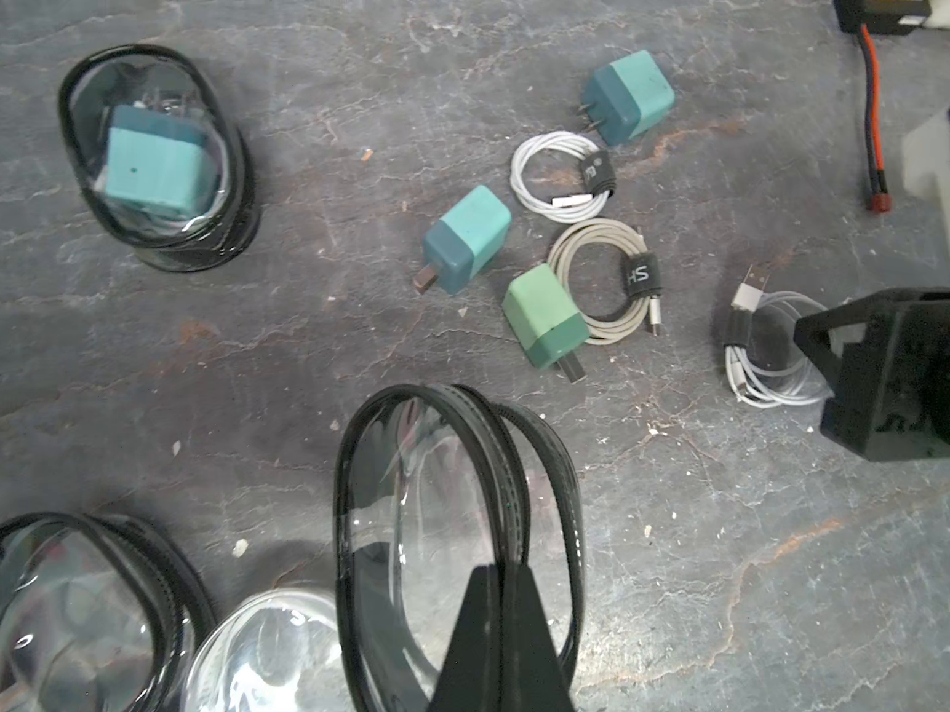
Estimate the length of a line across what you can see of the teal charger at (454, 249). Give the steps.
Actual span ≈ 6.0 cm
Edges: (421, 283), (501, 203)
Apparent span = √((501 − 421)² + (283 − 203)²) = 113 px
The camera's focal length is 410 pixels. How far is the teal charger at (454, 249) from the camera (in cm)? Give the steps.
Distance from the camera = focal length × actual span ÷ apparent span = 410 × 6.0 ÷ 113 = 21.8 cm
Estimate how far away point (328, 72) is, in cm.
26.7
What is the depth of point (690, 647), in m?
0.239
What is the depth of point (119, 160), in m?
0.208
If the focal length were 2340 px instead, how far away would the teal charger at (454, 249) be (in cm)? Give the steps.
Distance from the camera = focal length × actual span ÷ apparent span = 2340 × 6.0 ÷ 113 = 124.2 cm
